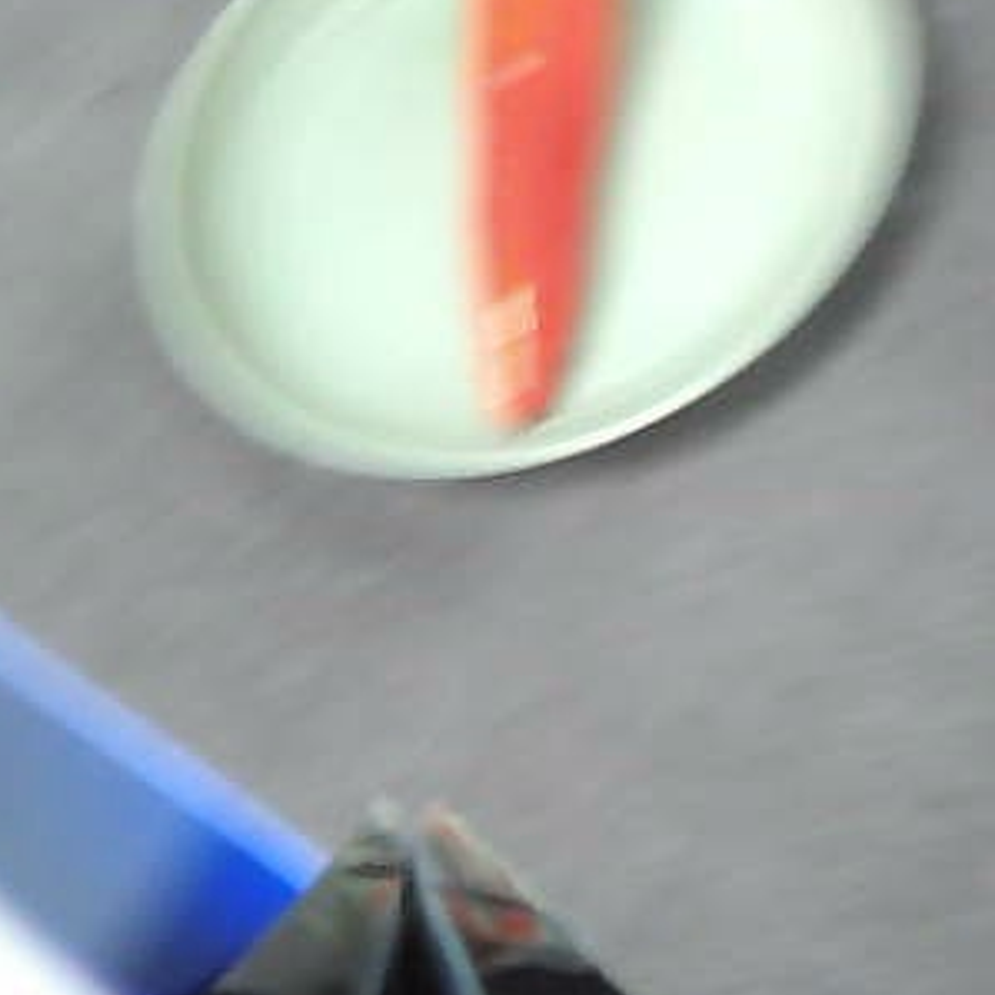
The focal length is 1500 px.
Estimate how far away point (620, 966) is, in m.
0.332
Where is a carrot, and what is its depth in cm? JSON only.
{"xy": [544, 18], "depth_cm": 38.9}
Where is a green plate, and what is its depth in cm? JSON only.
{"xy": [301, 217], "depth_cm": 43.4}
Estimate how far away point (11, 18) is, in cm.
49.7
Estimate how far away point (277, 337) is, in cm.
41.9
